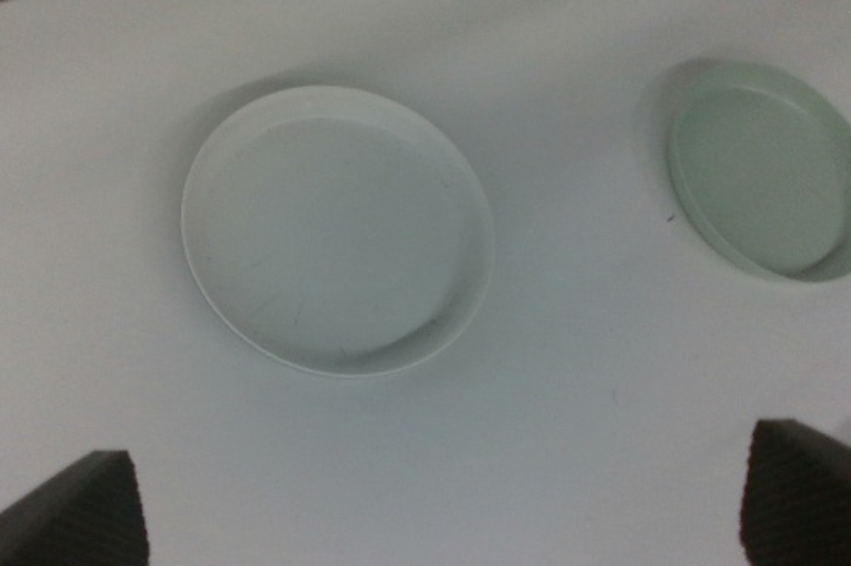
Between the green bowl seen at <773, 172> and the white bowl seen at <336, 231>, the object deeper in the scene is the green bowl.
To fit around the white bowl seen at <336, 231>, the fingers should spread 18.9 cm.
